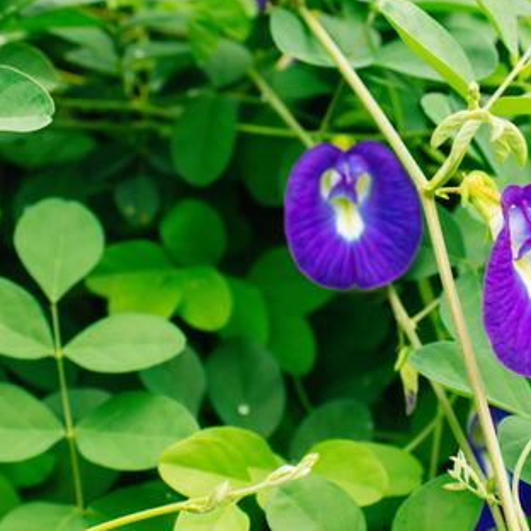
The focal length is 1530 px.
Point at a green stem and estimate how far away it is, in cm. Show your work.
Pixel: (67, 405)
Edges: (51, 302), (80, 509)
Size in the image = sqrt((80 - 51)**2 + (509 - 302)**2) = 209 px
True size ~ 5.0 cm
Distance = focal length * true size / size in the image = 1530 * 5.0 / 209 = 36.6 cm
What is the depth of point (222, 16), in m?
0.428
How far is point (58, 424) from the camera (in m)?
0.360
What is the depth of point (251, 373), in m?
0.397
